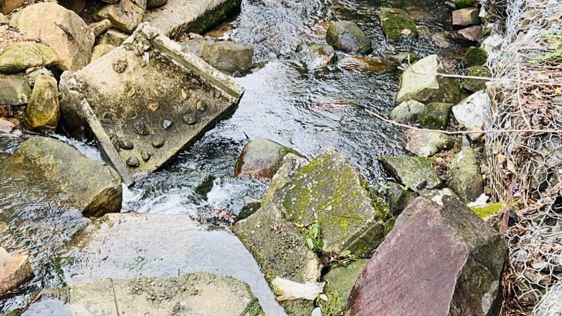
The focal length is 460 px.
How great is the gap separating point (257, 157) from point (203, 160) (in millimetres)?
689

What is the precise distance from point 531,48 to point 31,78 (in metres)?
5.62

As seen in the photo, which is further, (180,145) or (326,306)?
(180,145)

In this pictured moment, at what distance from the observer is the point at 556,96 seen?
3958 mm

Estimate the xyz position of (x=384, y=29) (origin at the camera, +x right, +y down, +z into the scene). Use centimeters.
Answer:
(190, -237, 843)

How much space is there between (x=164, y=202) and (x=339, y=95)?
127 inches

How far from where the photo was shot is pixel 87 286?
3.39 m

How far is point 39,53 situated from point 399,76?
17.0 feet

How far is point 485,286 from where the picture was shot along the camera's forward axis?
2927 mm

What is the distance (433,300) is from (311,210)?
1442mm

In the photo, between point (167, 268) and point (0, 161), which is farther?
point (0, 161)

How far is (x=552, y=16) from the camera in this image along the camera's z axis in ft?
16.3

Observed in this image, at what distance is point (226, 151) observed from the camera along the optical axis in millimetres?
5764

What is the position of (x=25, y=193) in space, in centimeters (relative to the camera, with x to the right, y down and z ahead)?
(-236, 32, 416)

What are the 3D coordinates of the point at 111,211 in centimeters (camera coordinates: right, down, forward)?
(-165, 52, 440)

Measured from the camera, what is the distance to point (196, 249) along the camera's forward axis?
3917mm

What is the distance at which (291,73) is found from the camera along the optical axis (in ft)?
24.0

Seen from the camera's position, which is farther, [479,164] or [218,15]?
[218,15]

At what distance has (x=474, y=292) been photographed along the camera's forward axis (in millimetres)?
2880

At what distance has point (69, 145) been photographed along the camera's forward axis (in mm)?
4605

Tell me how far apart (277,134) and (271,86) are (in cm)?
118

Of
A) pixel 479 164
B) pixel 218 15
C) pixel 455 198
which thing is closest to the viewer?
pixel 455 198

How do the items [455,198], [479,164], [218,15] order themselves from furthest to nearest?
1. [218,15]
2. [479,164]
3. [455,198]
